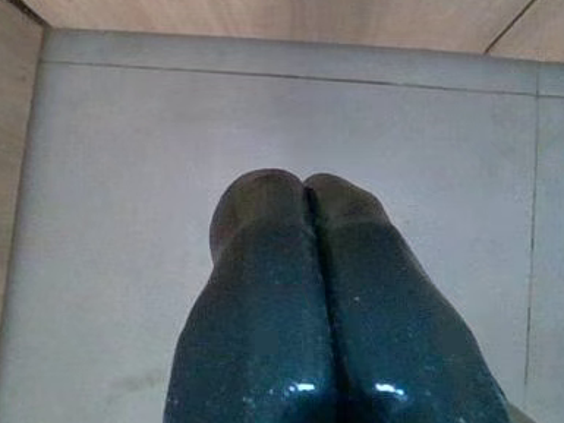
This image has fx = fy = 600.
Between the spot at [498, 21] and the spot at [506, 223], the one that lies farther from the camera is the spot at [506, 223].
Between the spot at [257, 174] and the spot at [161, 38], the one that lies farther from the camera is the spot at [161, 38].
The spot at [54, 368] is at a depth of 685 mm.
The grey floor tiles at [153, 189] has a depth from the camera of 683 mm.
